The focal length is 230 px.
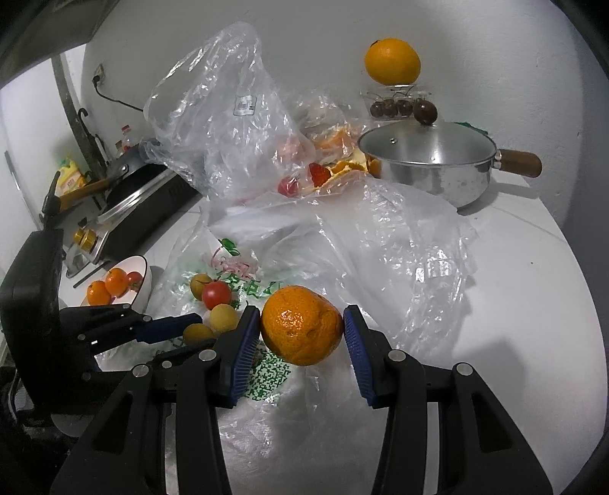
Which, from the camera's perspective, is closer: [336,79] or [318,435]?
[318,435]

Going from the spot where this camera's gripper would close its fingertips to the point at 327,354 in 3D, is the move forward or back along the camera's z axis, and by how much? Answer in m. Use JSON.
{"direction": "back", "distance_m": 0.022}

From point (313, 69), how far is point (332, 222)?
18.34 inches

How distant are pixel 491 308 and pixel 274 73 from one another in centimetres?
58.7

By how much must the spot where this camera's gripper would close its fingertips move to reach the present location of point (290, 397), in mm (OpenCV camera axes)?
(-8, 60, 1)

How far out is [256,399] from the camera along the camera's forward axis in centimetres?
13.4

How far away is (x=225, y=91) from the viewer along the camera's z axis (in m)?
0.252

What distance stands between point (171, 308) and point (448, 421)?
255mm

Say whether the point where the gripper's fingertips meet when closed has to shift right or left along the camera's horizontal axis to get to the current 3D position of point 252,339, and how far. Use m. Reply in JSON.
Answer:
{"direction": "left", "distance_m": 0.023}

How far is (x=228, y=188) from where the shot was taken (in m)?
0.300

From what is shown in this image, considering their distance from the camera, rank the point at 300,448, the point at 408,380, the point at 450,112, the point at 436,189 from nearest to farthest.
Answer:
the point at 408,380 < the point at 300,448 < the point at 436,189 < the point at 450,112

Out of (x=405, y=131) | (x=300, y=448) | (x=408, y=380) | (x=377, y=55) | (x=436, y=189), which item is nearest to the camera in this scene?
(x=408, y=380)

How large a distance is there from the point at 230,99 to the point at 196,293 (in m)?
0.253

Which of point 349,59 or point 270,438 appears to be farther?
point 349,59

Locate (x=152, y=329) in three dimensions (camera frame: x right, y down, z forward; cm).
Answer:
(-11.8, 6.4, 15.1)

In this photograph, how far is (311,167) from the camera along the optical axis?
28.8 centimetres

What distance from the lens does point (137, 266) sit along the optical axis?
0.273 metres

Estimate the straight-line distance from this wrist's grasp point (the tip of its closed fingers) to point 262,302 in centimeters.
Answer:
7.8

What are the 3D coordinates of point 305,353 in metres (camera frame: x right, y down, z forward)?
(0.002, 0.049, 0.102)

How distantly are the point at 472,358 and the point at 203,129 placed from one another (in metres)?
0.378

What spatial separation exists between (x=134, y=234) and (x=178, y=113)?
0.771 ft

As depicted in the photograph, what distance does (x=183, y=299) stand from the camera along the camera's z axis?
229mm

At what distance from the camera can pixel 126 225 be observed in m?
0.323

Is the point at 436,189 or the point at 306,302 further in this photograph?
the point at 436,189

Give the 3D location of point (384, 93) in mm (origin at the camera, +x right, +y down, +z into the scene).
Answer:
(145, -271, 327)

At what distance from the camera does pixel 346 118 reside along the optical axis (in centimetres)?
32.7

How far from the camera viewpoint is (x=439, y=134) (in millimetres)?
198
